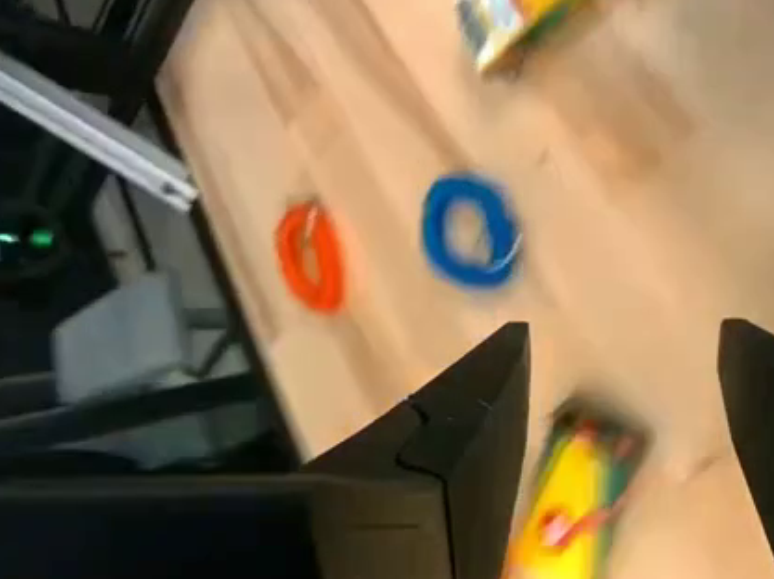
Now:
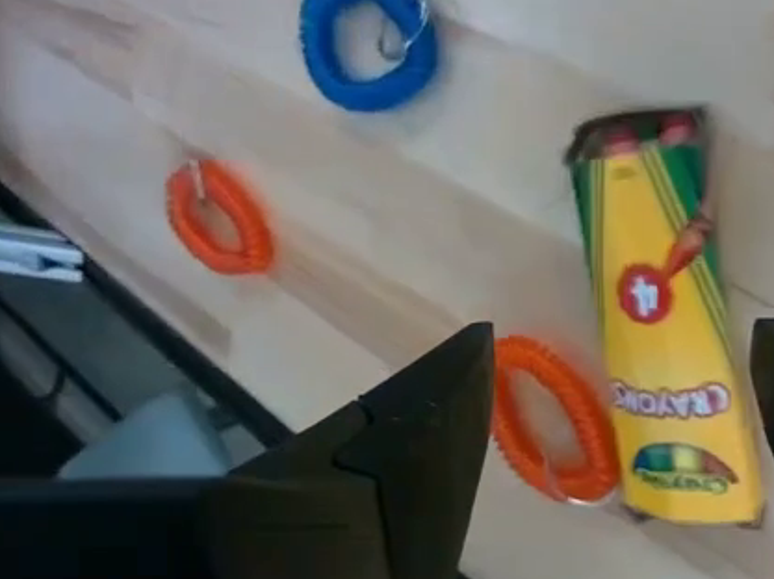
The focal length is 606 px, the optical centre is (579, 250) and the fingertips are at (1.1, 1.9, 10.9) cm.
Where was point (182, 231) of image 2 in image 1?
[281, 247]
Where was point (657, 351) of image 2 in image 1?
[545, 570]
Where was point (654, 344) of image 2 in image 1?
[544, 565]
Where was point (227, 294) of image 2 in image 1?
[292, 305]
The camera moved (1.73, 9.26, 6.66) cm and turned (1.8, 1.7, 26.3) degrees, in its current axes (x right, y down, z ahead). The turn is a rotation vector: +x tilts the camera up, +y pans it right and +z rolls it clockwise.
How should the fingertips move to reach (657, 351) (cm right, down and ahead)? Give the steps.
Same point in image 1: (545, 570)
Lens distortion: small
Without the rotation = (545, 570) rotated by (-1.8, -1.7, -26.3) degrees = (679, 579)
Disparity in y = 579 - 351 = 228 px
Pixels from centre = 579 - 250 = 329 px
Depth = (focal length * move down - pixels from centre * move ahead) / disparity = (606 * 9.26 - 329 * 6.66) / 228 = (5611.56 - 2191.14) / 228 = 3420.42 / 228 = 15.0 cm
Right of the camera = (x - centre x) * depth / focal length = (657 - 579) * 15.0 / 606 = 1.9 cm
Down from the camera = (y - centre y) * depth / focal length = (351 - 250) * 15.0 / 606 = 2.5 cm
Offset = (right, down, depth) - fingertips = (1.9, 2.5, 15.0) - (1.1, 1.9, 10.9) = (0.8, 0.6, 4.1) cm
Is that point where the fingertips would close? no
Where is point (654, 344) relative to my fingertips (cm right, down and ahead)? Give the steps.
Same point in image 1: (544, 565)
Lens distortion: small
Without the rotation = (544, 565) rotated by (-1.8, -1.7, -26.3) degrees = (676, 575)
Disparity in y = 575 - 344 = 231 px
Pixels from centre = 575 - 250 = 325 px
Depth = (focal length * move down - pixels from centre * move ahead) / disparity = (606 * 9.26 - 325 * 6.66) / 231 = (5611.56 - 2164.5) / 231 = 3447.06 / 231 = 14.9 cm
Right of the camera = (x - centre x) * depth / focal length = (654 - 579) * 14.9 / 606 = 1.8 cm
Down from the camera = (y - centre y) * depth / focal length = (344 - 250) * 14.9 / 606 = 2.3 cm
Offset = (right, down, depth) - fingertips = (1.8, 2.3, 14.9) - (1.1, 1.9, 10.9) = (0.7, 0.4, 4.0) cm
Is that point where the fingertips would close? no
